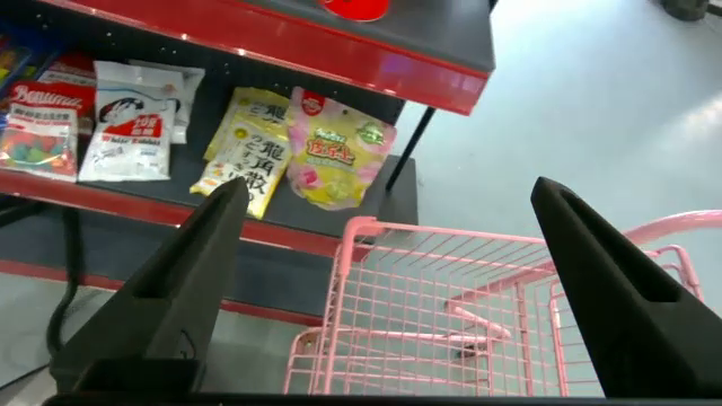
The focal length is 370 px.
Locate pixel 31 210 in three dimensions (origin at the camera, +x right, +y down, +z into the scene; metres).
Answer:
(-0.836, 0.024, 0.945)

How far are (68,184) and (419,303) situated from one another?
90.1 centimetres

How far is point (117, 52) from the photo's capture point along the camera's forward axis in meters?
0.740

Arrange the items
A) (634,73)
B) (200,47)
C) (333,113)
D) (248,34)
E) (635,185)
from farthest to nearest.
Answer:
(634,73) → (635,185) → (200,47) → (333,113) → (248,34)

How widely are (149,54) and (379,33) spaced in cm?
62.7

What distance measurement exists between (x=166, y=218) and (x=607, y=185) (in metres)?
1.812

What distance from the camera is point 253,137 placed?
2.297 feet

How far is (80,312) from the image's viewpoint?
916 millimetres

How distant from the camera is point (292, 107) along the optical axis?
0.578 meters

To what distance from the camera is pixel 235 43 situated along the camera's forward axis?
312 mm

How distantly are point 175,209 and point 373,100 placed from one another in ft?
1.369

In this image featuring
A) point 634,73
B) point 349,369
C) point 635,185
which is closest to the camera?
point 349,369

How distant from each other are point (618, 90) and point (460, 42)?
2.149 metres

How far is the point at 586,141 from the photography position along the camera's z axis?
1783 mm

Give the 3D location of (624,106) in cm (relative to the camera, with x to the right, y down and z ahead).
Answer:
(139.4, -49.7, 194.0)

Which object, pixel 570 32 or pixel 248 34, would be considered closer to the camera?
pixel 248 34

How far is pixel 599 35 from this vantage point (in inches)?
84.53

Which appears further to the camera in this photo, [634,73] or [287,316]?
[634,73]

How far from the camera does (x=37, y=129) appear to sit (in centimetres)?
61.3

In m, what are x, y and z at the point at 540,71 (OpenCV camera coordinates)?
(0.944, -0.673, 1.918)

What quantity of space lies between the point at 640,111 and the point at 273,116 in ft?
6.813

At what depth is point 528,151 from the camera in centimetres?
167.0

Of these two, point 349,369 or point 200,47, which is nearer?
point 200,47
